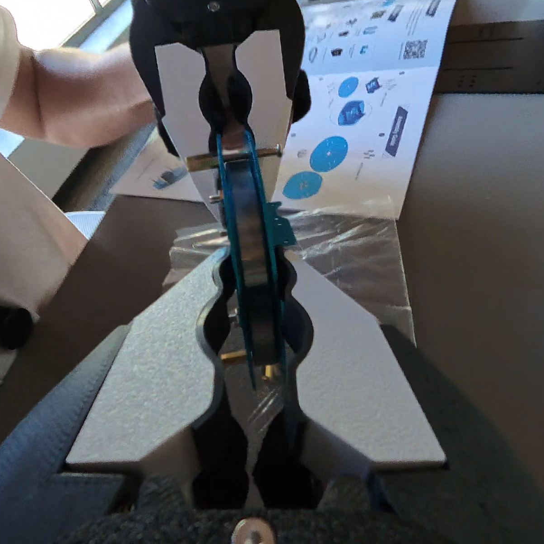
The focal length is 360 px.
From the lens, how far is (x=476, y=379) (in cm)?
19.2

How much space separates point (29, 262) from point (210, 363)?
0.931ft

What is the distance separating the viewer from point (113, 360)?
0.268 ft

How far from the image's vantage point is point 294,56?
198 mm

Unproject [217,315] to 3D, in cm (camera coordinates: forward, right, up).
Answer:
(10.1, -1.5, -1.3)

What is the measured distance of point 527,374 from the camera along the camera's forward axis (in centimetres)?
18.8

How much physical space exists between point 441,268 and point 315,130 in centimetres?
19.6

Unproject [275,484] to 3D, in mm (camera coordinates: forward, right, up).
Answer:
(180, 1, -109)

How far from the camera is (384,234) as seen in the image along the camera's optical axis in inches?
10.45

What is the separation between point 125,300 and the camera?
284 millimetres

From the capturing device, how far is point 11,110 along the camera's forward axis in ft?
1.15

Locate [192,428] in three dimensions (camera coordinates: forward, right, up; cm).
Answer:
(6.7, -1.5, -3.0)

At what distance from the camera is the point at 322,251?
26.8 centimetres

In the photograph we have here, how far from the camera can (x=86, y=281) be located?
1.007ft
